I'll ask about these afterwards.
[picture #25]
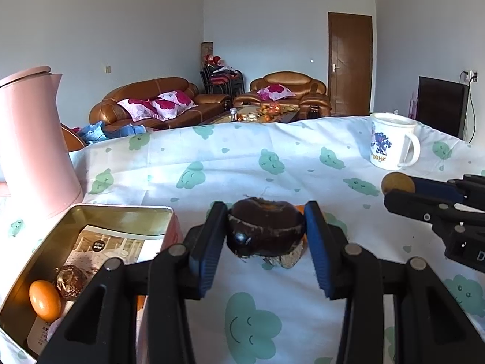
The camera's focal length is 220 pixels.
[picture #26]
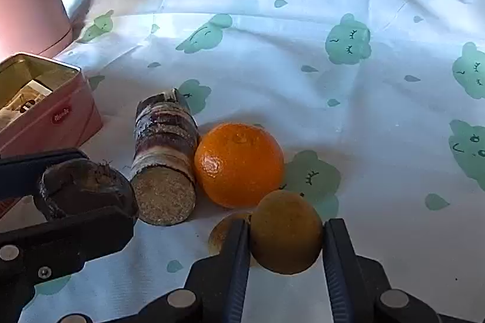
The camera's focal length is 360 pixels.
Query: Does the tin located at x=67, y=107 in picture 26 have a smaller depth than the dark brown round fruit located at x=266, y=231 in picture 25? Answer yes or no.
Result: No.
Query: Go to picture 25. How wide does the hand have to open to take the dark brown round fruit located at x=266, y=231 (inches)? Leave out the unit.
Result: 1.5
